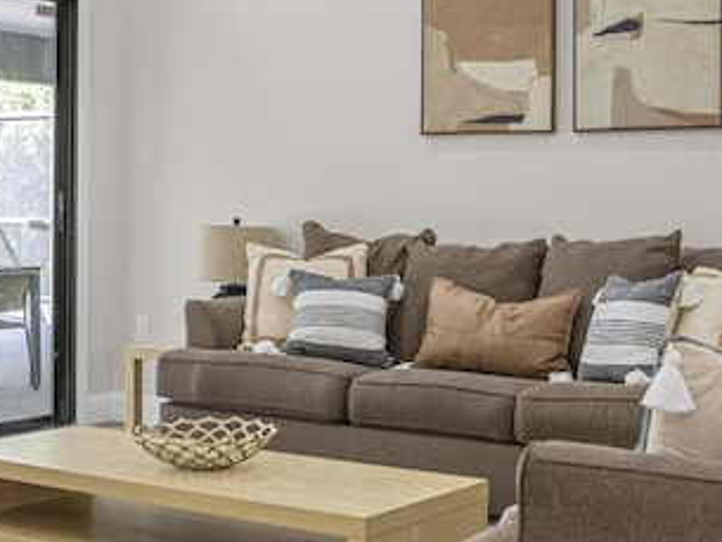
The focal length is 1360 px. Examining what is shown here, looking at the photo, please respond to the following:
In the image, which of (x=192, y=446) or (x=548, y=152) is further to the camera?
(x=548, y=152)

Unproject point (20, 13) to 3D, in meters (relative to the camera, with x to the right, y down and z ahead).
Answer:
(-1.56, -1.18, 6.28)

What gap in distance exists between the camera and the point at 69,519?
3921 millimetres

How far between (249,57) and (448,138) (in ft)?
3.70

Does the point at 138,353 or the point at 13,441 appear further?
the point at 138,353

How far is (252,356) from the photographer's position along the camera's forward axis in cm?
508

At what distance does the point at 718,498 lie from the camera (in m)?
1.98

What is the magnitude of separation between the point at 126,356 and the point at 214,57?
151 cm

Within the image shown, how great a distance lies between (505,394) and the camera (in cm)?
437

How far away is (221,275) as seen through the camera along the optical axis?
5.83 metres

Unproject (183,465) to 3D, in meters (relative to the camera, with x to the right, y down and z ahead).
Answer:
(-0.46, 0.50, 3.61)

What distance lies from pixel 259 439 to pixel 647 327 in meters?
1.43

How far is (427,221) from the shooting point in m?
5.68

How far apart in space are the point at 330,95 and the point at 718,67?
1787 mm

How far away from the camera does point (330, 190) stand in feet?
19.5

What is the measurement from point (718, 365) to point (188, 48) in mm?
4587

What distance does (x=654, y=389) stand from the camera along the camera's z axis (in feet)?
7.11

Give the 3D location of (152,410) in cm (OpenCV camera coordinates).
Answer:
(-97, 65, 648)

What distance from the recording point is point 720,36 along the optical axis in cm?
487

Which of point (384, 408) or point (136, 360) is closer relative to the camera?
point (384, 408)

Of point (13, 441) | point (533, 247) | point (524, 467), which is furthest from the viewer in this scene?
point (533, 247)

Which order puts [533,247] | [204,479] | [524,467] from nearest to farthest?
[524,467]
[204,479]
[533,247]

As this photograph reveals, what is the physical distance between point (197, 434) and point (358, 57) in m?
2.25
